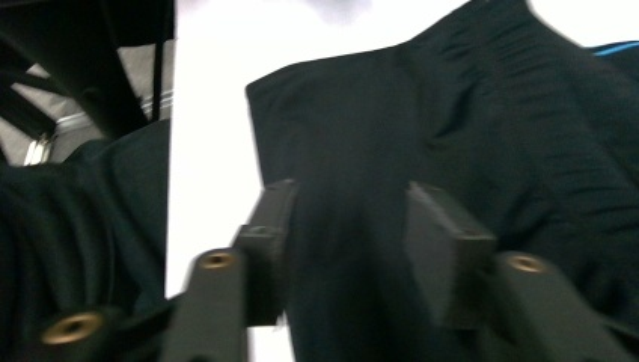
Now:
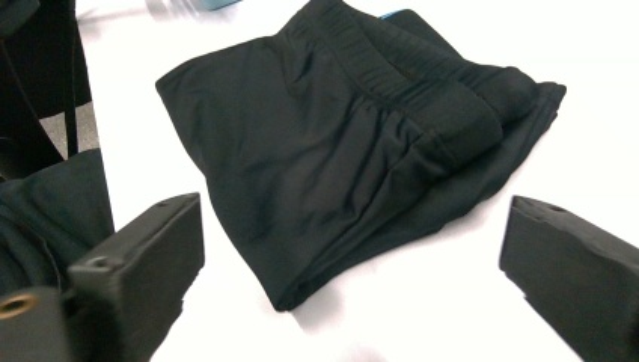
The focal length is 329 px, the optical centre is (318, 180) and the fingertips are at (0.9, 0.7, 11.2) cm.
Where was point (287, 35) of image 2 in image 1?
[432, 52]
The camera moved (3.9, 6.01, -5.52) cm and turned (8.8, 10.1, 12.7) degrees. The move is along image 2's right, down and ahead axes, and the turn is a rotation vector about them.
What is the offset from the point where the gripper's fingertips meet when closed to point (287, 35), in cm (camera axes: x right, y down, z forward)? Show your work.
Match in image 1: (432, 52)
Lens distortion: small
Without the rotation = (432, 52) rotated by (-8.8, -10.1, -12.7) degrees = (344, 97)
Parallax in y = 97 - 35 = 62 px
Pixels from centre = 97 - 180 = -83 px
Depth = (focal length · move down - pixels from centre · move ahead) / parallax = (329 · 6.01 - (-83) · (-5.52)) / 62 = (1977.29 - 458.16) / 62 = 1519.13 / 62 = 24.5 cm
Right of the camera = (x - centre x) · depth / focal length = (287 - 318) · 24.5 / 329 = -2.3 cm
Down from the camera = (y - centre y) · depth / focal length = (35 - 180) · 24.5 / 329 = -10.8 cm
From the fingertips = (right, down, depth) - fingertips = (-2.3, -10.8, 24.5) - (0.9, 0.7, 11.2) = (-3.2, -11.5, 13.3) cm
Would closing now pinch that exact spot? no
